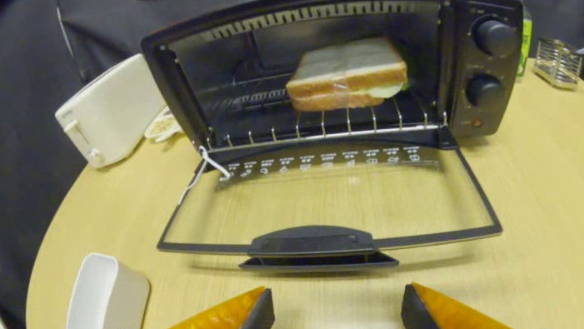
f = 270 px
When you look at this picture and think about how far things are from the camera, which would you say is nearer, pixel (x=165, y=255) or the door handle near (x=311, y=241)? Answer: the door handle near (x=311, y=241)
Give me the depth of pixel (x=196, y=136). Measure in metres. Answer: 0.280 m
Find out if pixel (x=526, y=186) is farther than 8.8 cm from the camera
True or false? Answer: true
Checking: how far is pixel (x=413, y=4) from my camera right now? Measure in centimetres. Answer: 15.9 cm
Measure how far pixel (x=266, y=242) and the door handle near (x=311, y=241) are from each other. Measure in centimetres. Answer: 3.3 cm
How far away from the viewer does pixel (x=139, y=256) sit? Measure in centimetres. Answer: 24.1 cm
